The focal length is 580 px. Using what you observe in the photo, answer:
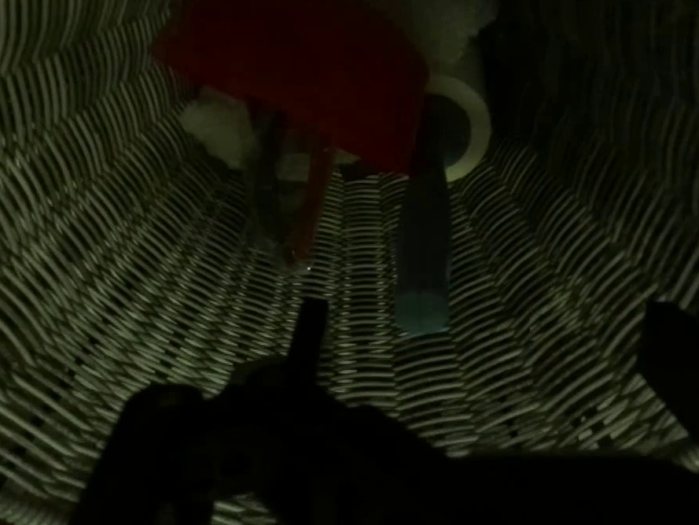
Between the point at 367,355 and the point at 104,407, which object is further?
the point at 367,355

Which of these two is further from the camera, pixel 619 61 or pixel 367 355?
pixel 367 355

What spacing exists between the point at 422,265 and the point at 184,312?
143mm

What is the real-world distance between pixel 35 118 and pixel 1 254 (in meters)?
0.055

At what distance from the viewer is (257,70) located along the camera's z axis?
191mm

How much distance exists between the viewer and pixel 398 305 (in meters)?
0.193

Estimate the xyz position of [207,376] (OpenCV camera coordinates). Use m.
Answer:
(-0.067, 0.054, 0.278)

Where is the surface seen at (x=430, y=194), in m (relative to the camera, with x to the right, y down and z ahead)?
(0.032, -0.027, 0.224)

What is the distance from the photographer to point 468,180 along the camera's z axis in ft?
1.130

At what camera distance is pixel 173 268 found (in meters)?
0.298

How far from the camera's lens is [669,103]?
0.190 m

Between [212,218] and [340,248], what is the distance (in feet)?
0.256

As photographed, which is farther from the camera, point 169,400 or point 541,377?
point 541,377

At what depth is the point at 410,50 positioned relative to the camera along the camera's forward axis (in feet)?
0.760

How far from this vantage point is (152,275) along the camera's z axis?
0.285 meters

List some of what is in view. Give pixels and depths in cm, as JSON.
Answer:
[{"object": "basket", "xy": [166, 309], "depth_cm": 28.3}, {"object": "lint roller", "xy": [423, 262], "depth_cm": 19.6}]

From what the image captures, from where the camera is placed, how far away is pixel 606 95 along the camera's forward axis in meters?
0.230

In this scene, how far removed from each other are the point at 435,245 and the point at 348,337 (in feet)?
0.400
